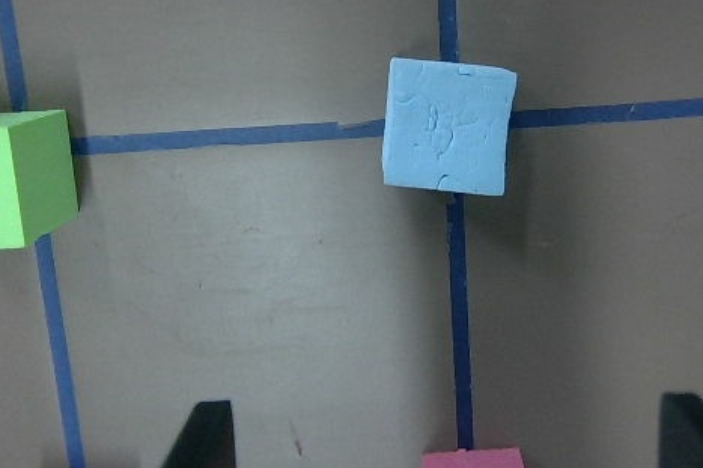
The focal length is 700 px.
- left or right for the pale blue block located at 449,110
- I'm going with right.
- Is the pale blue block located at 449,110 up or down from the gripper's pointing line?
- The gripper should go up.
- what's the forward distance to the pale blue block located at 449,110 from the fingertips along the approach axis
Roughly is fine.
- Still 18 cm.
